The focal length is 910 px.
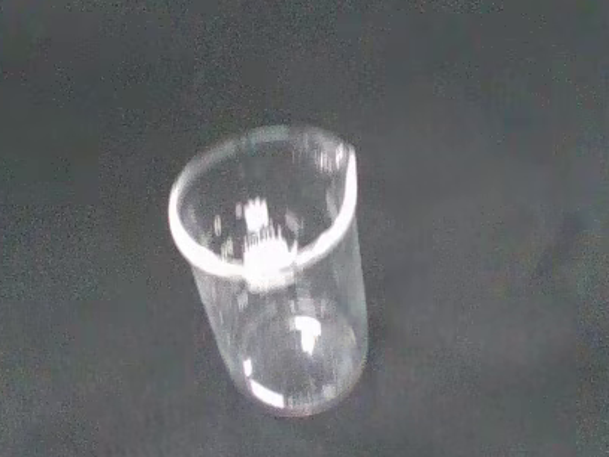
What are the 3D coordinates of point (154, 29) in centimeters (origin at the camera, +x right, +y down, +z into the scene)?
(-7.4, -9.8, 45.7)

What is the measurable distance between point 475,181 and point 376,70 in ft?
0.268

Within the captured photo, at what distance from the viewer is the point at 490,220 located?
1.150 feet

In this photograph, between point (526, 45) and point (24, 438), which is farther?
point (526, 45)

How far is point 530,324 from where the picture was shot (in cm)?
31.7

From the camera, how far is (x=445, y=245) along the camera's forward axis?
0.345m

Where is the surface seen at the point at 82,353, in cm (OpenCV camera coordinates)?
(-8.1, 4.6, 33.2)

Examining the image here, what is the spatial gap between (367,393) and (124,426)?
0.276ft

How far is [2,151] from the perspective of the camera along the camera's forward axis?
1.346 feet

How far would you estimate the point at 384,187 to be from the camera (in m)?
0.369

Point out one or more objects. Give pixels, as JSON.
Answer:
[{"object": "beaker", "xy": [272, 269]}]

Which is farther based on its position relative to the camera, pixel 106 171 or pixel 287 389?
pixel 106 171

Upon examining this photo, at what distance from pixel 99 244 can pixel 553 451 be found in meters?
0.191

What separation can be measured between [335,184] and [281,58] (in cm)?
17.4

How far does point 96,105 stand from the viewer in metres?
0.424

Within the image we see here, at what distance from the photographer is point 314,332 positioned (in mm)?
272

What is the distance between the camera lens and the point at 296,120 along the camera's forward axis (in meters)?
0.401

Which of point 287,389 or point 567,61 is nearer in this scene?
point 287,389
